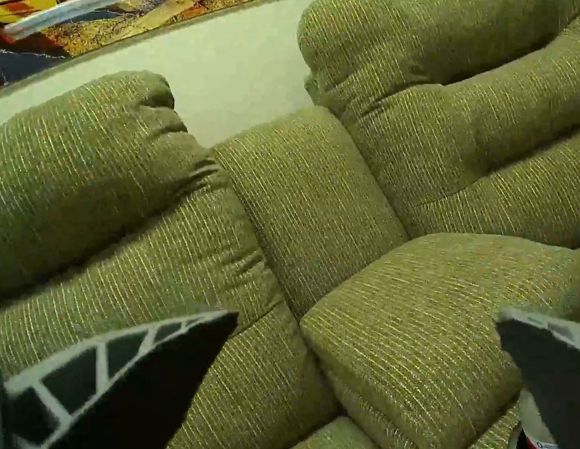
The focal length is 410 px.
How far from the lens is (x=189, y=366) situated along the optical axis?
0.098 meters

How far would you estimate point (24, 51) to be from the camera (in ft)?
2.962

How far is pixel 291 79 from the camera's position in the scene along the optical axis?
1103mm

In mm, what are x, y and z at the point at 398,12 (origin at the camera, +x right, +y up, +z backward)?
(201, 414, -732)

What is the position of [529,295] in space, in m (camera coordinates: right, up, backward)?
(0.266, -0.082, -0.414)

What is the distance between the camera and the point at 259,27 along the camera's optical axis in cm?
106.2

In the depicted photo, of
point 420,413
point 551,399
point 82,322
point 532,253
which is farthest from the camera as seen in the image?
point 82,322

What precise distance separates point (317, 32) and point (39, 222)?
1.943ft

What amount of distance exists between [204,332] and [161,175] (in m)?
0.571

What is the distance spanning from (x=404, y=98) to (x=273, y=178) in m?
0.299

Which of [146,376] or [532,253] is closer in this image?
[146,376]

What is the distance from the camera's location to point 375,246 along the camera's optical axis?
0.797m

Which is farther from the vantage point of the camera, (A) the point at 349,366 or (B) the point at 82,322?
(B) the point at 82,322

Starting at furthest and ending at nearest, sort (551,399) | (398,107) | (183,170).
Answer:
(398,107) > (183,170) > (551,399)

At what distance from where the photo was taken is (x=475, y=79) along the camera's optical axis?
0.754 metres

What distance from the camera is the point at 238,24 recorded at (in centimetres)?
104.7

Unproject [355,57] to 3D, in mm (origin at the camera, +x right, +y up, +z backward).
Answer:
(121, 328, -768)

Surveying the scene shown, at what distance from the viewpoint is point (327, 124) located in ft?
2.798

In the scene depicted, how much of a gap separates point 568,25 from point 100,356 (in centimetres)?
99.9

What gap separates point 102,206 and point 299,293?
1.168ft

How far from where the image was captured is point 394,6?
73.4cm

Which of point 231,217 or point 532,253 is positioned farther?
point 231,217

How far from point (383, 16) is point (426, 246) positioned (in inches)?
17.83
